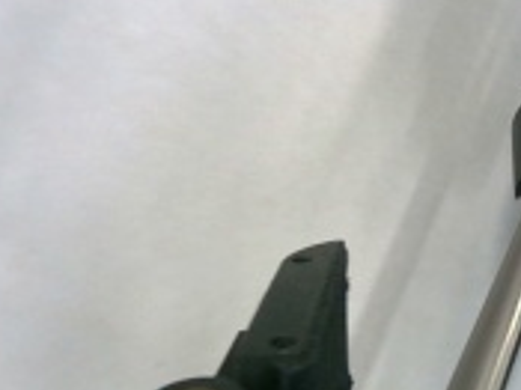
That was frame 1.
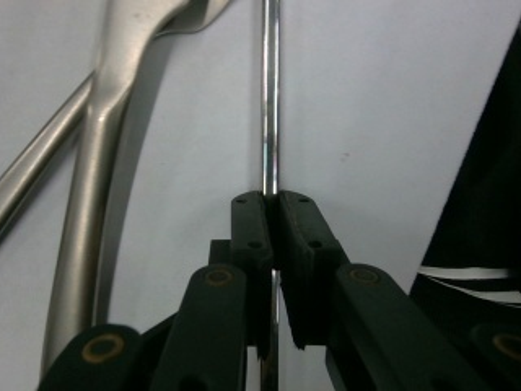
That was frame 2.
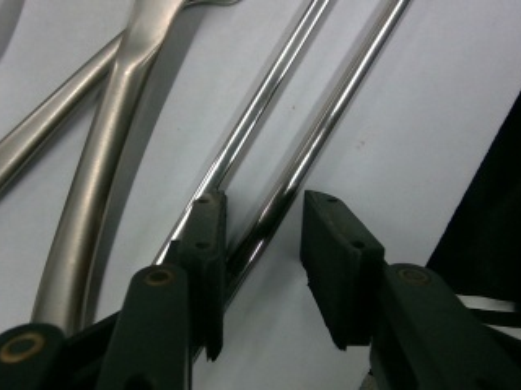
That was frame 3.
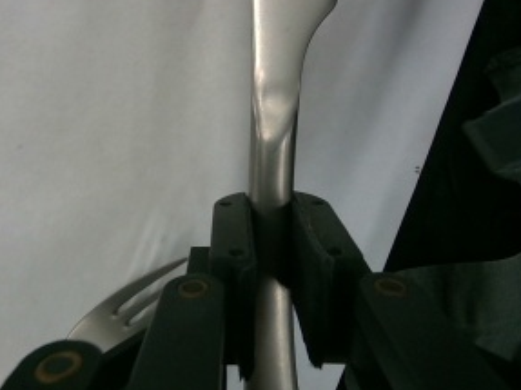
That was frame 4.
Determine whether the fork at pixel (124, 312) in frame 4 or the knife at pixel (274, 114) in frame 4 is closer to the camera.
knife
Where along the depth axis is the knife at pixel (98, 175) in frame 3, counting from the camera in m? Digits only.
0.100
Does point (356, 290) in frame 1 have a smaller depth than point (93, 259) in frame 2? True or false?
False
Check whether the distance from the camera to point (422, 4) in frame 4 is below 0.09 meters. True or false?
False
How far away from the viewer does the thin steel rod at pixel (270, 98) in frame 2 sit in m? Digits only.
0.105
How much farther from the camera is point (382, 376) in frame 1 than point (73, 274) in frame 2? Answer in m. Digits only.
0.078
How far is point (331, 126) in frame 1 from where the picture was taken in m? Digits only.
0.196
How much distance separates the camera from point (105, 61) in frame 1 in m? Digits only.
0.204
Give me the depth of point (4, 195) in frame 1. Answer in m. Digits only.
0.197
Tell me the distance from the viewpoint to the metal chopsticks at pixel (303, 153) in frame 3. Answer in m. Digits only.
0.109
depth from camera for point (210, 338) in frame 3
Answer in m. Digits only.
0.071
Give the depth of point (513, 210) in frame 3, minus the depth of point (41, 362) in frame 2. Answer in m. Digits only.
0.052
